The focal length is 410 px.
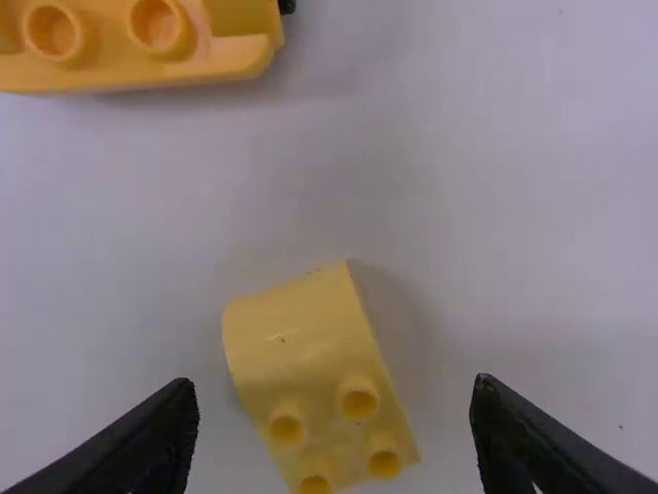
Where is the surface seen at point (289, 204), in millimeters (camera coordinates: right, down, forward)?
(-10, -11, 94)

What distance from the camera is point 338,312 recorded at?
8.2 cm

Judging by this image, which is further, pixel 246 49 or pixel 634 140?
pixel 634 140

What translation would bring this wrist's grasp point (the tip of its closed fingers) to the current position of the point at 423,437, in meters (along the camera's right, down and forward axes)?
(0.025, 0.017, 0.018)

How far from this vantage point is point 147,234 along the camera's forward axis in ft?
0.311

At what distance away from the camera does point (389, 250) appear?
0.098m

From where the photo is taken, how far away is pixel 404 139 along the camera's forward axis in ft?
0.298

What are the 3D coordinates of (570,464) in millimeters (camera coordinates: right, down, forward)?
(34, 30, 57)

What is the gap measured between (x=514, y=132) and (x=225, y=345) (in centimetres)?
7.9

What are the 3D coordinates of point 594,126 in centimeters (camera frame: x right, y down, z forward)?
(6.1, -2.9, 9.2)

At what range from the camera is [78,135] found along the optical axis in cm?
8.8

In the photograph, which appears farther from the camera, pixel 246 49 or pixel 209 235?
pixel 209 235

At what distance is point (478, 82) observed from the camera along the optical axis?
0.088 m

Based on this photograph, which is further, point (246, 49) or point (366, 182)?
point (366, 182)

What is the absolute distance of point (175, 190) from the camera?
92mm

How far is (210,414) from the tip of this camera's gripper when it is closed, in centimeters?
3.7

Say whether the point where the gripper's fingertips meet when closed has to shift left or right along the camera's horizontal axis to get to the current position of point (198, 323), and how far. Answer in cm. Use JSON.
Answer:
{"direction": "left", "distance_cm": 3.4}

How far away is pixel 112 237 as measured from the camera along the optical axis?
95 mm

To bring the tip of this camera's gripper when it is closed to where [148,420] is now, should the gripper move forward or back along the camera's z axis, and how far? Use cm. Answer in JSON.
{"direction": "back", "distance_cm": 2.3}

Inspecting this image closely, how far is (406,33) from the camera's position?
8.5 cm

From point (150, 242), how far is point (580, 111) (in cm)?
10.4

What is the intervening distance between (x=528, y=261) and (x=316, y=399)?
62 mm

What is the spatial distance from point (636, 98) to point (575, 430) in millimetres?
89

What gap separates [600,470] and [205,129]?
93mm

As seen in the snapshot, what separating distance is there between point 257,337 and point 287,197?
3.3 centimetres
